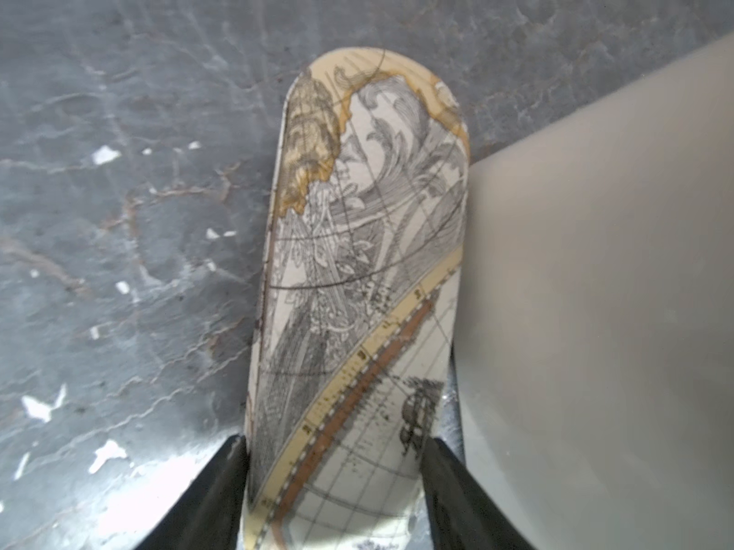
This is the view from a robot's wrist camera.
* **sensor-to-spot at <345, 105> distance:** 3.4 inches
* **3D dist the spot at <52, 387> to the map case at <363, 266>:** 4.0 inches
* **distance between the spot at <213, 372> and the spot at <462, 43>:** 6.1 inches
* **viewer distance to the map case at <363, 266>:** 3.3 inches
